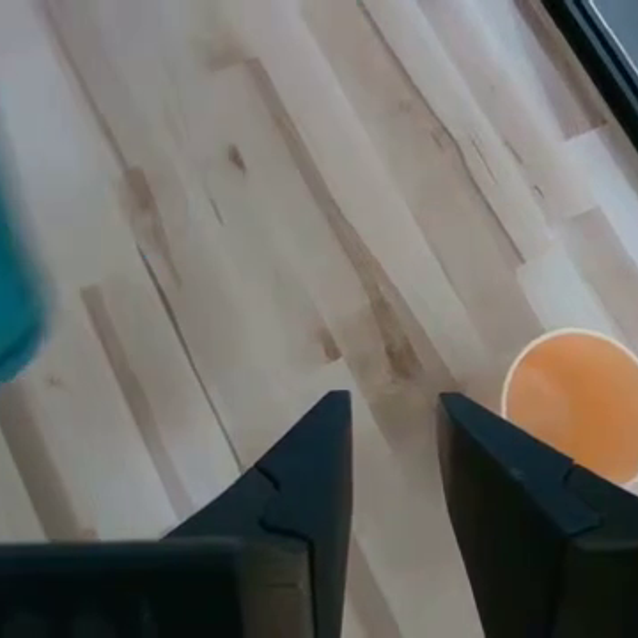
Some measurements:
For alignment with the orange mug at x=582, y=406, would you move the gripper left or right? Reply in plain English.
Compared with the jaws, the orange mug at x=582, y=406 is off to the right.
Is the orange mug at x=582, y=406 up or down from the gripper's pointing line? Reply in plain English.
In the gripper's own frame, the vertical direction toward the orange mug at x=582, y=406 is down.
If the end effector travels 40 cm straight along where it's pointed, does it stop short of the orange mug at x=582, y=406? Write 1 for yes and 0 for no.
0
